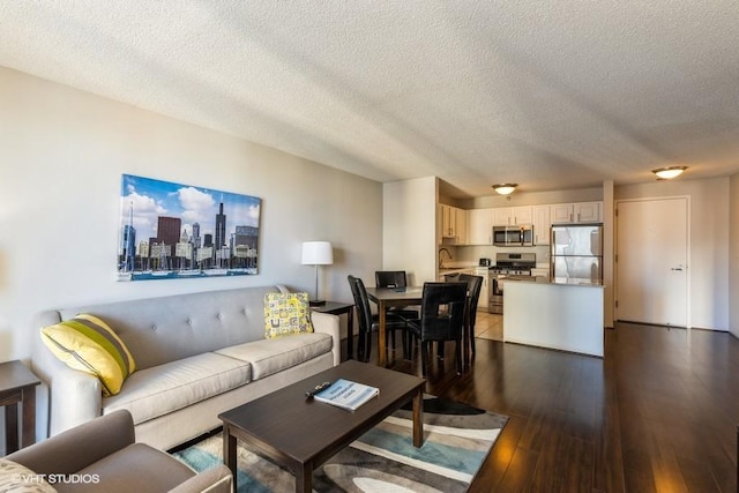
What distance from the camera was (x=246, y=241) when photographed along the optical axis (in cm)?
345

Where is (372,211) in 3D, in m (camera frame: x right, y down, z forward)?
(0.05, -0.55, 5.35)

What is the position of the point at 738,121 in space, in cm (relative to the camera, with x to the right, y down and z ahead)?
(316, -107, 289)

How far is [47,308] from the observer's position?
2244mm

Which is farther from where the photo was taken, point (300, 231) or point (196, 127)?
point (300, 231)

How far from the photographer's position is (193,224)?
2.98 metres

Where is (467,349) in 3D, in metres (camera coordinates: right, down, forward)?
(1.08, 1.14, 3.74)

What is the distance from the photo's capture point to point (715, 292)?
516cm

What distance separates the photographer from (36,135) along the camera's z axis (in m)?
2.21

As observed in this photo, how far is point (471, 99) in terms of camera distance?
250cm

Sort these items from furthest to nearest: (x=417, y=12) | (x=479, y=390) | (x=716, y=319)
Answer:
(x=716, y=319), (x=479, y=390), (x=417, y=12)

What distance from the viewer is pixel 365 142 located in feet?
11.5

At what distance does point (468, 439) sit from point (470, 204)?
5.72 metres

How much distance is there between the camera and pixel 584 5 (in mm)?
1546

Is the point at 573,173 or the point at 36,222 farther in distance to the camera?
the point at 573,173

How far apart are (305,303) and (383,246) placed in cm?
246

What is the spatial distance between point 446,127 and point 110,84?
2594 millimetres

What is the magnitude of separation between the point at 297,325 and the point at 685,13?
3.28 metres

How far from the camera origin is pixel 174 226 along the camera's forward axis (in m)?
2.86

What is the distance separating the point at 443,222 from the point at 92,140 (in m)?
4.82

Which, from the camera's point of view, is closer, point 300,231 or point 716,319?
point 300,231

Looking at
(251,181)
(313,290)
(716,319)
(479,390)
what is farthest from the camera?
(716,319)

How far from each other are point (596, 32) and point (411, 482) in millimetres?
2543
